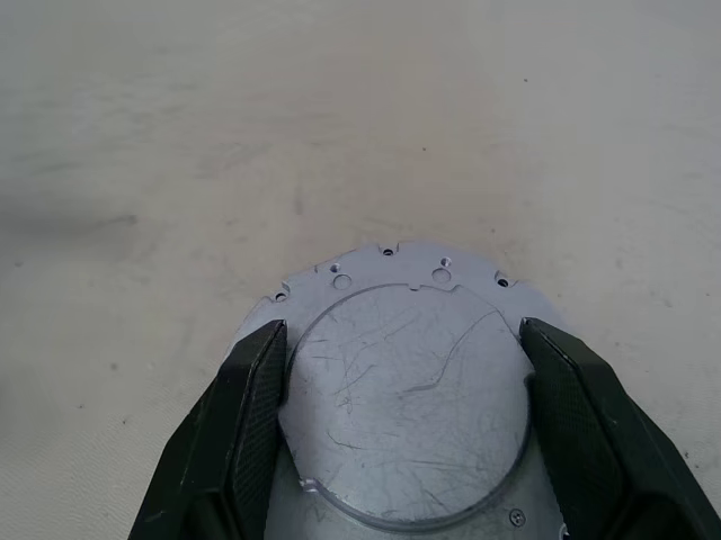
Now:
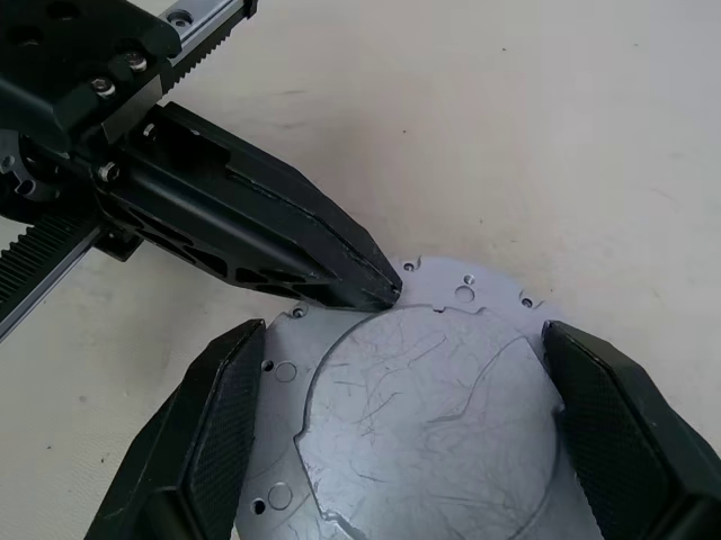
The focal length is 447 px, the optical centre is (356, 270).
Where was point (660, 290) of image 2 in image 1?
[670, 299]
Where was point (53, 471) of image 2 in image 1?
[81, 427]
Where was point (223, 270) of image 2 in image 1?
moved
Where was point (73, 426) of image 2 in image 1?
[103, 390]
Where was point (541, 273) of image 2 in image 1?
[548, 278]
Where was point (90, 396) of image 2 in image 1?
[120, 365]
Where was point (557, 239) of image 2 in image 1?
[566, 247]
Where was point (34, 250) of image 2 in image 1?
moved
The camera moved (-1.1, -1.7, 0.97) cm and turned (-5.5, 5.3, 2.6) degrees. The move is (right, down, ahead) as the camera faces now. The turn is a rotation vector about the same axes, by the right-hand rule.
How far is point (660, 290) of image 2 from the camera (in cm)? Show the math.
Same point in image 1: (670, 299)
Lens distortion: small
Without the rotation = (670, 299) rotated by (5.5, -5.3, -2.6) degrees = (612, 243)
Shift in x = 612 - 660 = -48 px
Pixels from centre = 612 - 356 = 256 px
Depth = (focal length * move right - pixels from centre * move ahead) / shift = (447 * (-1.1) - 256 * 0.97) / (-48) = (-491.7 - 248.32) / (-48) = -740.02 / (-48) = 15.4 cm
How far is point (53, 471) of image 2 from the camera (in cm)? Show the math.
Same point in image 1: (81, 427)
Lens distortion: small
Without the rotation = (81, 427) rotated by (5.5, -5.3, -2.6) degrees = (37, 402)
Shift in y = 402 - 471 = -69 px
Pixels from centre = 402 - 270 = 132 px
Depth = (focal length * move down - pixels from centre * move ahead) / shift = (447 * (-1.7) - 132 * 0.97) / (-69) = (-759.9 - 128.04) / (-69) = -887.94 / (-69) = 12.9 cm
